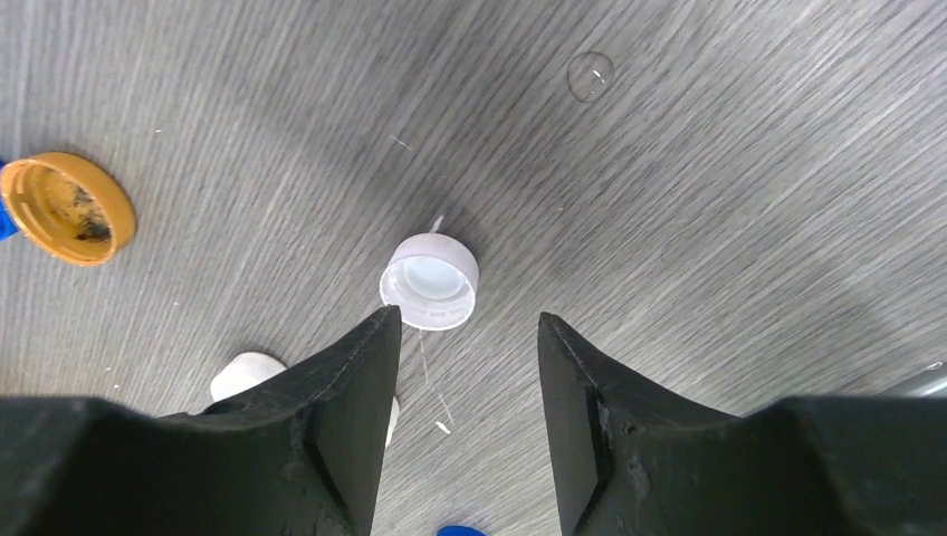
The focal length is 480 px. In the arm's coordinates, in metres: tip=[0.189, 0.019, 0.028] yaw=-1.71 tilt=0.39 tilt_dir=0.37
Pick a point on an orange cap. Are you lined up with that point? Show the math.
Orange cap: pixel (67, 210)
Spot straight below the gripper: (471, 309)
Error right in the image ≈ -0.156 m
Error up in the image ≈ 0.018 m
Image right, in the arm's axes = (cos(yaw), sin(yaw)) = (cos(-1.71), sin(-1.71)) = (-0.139, -0.990)
Image up, in the arm's axes = (-sin(yaw), cos(yaw)) = (0.990, -0.139)
Move = error right × image right + error up × image up = -0.156 × (-0.139, -0.990) + 0.018 × (0.990, -0.139) = (0.040, 0.152) m
Goal = tip + move = (0.189, 0.019) + (0.040, 0.152) = (0.229, 0.171) m
Distance to move = √(0.040² + 0.152²) = 0.157 m
Lined up (within 0.02 m)? 0.157 ≥ 0.02, so no
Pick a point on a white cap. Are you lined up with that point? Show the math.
White cap: pixel (430, 279)
Spot straight below the gripper: (471, 309)
Error right in the image ≈ -0.015 m
Error up in the image ≈ 0.006 m
Image right, in the arm's axes = (cos(yaw), sin(yaw)) = (cos(-1.71), sin(-1.71)) = (-0.139, -0.990)
Image up, in the arm's axes = (-sin(yaw), cos(yaw)) = (0.990, -0.139)
Move = error right × image right + error up × image up = -0.015 × (-0.139, -0.990) + 0.006 × (0.990, -0.139) = (0.008, 0.014) m
Goal = tip + move = (0.189, 0.019) + (0.008, 0.014) = (0.197, 0.033) m
Distance to move = √(0.008² + 0.014²) = 0.016 m
Lined up (within 0.02 m)? 0.016 < 0.02, so yes
